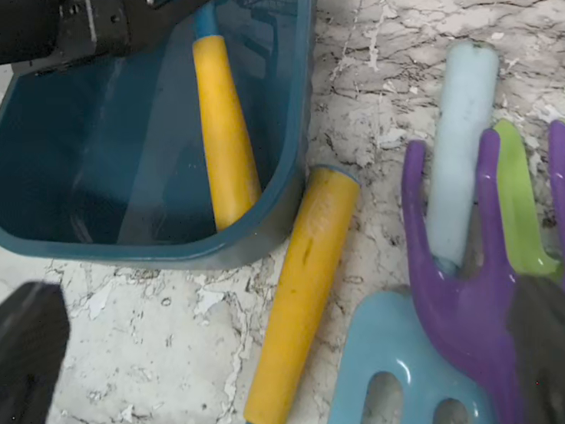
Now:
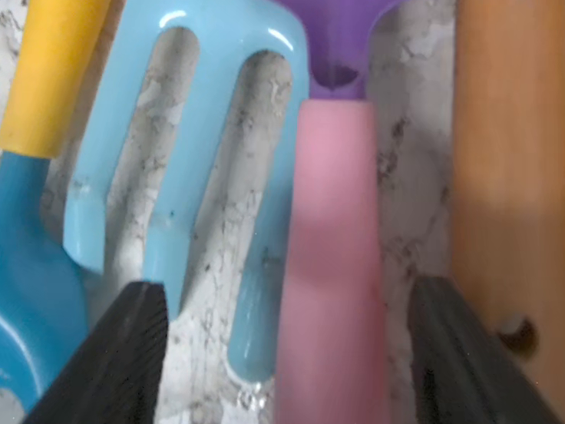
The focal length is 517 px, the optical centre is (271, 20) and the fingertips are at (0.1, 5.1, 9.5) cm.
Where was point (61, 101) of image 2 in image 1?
[290, 391]
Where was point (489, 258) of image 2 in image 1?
out of view
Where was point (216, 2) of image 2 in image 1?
[417, 357]
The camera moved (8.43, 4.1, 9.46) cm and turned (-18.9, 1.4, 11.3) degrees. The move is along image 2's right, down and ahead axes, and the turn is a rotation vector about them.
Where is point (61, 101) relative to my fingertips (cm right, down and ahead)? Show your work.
Same point in image 1: (290, 391)
Lens distortion: small
Without the rotation = (290, 391) rotated by (18.9, -1.4, -11.3) degrees = (322, 169)
Shift in x = 322 - 61 = 261 px
Pixels from centre = 322 - 271 = 51 px
Depth = (focal length * move right - pixels from centre * move ahead) / shift = (517 * 8.43 - 51 * 9.46) / 261 = (4358.31 - 482.46) / 261 = 3875.85 / 261 = 14.8 cm
Right of the camera = (x - centre x) * depth / focal length = (61 - 271) * 14.8 / 517 = -6.0 cm
Down from the camera = (y - centre y) * depth / focal length = (101 - 20) * 14.8 / 517 = 2.3 cm
From the fingertips = (right, down, depth) - fingertips = (-6.0, 2.3, 14.8) - (0.1, 5.1, 9.5) = (-6.1, -2.8, 5.3) cm
Would closing now pinch that exact spot? no
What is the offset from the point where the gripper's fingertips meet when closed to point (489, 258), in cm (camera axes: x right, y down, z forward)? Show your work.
Same point in image 1: out of view, so can't triangulate
Depth by eye: about 9.8 cm
Right of the camera: about 4.1 cm
Down from the camera: about 4.2 cm
From the fingertips = (right, down, depth) - fingertips = (4.1, 4.2, 9.8) - (0.1, 5.1, 9.5) = (4.0, -0.9, 0.3) cm
Would closing now pinch that exact spot? maybe
